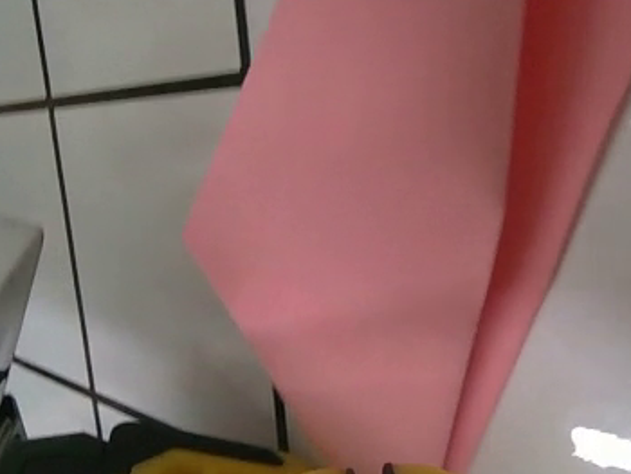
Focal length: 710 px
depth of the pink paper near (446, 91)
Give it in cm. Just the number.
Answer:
12.3
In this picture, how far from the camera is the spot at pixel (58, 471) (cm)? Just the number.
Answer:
14.5
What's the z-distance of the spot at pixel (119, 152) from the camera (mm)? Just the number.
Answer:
208
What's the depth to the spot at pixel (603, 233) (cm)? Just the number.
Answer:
11.0
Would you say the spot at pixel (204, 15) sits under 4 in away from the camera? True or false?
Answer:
false
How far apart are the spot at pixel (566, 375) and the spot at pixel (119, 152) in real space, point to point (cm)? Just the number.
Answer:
14.1
